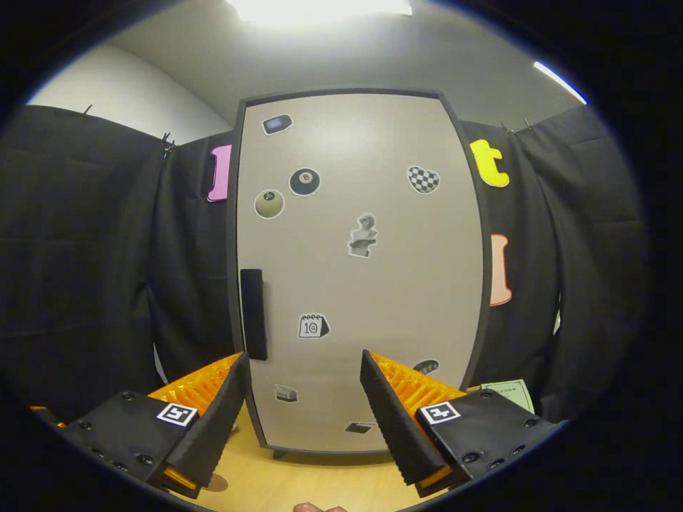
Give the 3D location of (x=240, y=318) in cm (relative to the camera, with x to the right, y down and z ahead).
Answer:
(-15.0, 10.8, 30.9)

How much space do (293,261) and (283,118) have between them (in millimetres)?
273

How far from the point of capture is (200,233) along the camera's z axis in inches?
36.14

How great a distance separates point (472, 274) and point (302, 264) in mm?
248

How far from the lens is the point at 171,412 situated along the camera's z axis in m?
0.045

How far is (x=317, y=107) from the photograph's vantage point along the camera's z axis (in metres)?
0.306

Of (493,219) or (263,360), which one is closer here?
(263,360)

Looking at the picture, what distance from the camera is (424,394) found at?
85 mm

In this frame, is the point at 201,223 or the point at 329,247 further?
the point at 201,223

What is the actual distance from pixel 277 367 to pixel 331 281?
0.586ft

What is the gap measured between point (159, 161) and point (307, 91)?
117.9 centimetres

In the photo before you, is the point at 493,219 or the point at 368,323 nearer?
the point at 368,323

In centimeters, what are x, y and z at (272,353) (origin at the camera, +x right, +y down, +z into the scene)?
(-10.1, 17.0, 30.6)

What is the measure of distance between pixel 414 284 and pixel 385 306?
51mm

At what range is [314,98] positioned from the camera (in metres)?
0.307

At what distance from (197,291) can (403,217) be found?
97.5 cm

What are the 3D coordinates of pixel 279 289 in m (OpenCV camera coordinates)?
(-0.085, 0.053, 0.306)

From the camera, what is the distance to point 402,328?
0.982 ft

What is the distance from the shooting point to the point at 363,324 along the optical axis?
11.89 inches

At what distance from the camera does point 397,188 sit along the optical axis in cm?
30.1

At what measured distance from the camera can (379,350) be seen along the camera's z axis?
301 millimetres
